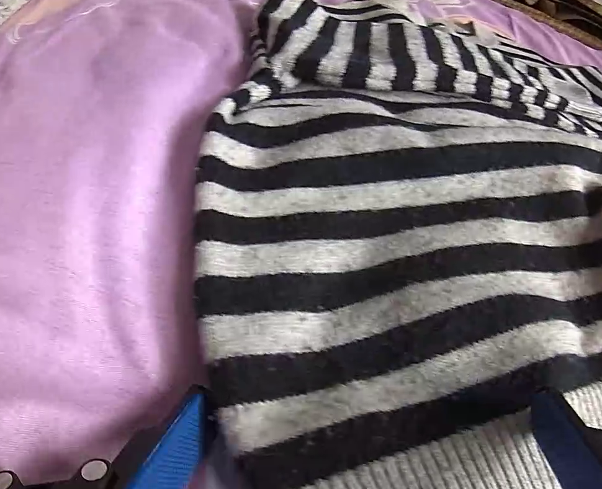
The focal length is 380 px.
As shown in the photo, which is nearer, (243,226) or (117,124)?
(243,226)

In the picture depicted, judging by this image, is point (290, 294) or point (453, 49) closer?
point (290, 294)

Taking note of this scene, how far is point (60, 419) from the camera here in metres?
0.092

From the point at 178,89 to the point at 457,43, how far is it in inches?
8.95

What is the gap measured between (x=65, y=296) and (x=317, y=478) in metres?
0.102

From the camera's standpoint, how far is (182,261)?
0.439ft

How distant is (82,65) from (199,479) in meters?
0.266

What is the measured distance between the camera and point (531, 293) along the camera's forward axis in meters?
0.123

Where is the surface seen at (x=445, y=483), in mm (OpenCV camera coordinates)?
(37, 65, 83)

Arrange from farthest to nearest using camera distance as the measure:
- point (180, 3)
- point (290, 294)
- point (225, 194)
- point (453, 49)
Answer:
point (180, 3) > point (453, 49) > point (225, 194) > point (290, 294)

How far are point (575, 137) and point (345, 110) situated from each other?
0.129m

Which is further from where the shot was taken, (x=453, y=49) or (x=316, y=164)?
(x=453, y=49)

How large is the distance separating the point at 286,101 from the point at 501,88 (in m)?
0.147

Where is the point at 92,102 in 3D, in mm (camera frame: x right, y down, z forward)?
(-122, -82, 184)

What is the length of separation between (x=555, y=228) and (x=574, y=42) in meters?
0.469

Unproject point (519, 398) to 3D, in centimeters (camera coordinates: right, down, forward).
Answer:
(6.7, 4.7, 9.7)

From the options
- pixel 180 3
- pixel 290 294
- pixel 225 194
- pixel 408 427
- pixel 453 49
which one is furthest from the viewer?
pixel 180 3

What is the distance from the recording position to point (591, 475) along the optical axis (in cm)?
5.4

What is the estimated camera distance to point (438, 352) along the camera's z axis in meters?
0.110

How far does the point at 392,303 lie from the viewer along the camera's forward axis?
0.403 feet

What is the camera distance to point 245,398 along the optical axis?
101 millimetres

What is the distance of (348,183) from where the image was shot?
6.12 inches

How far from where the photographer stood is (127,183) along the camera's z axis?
0.150m
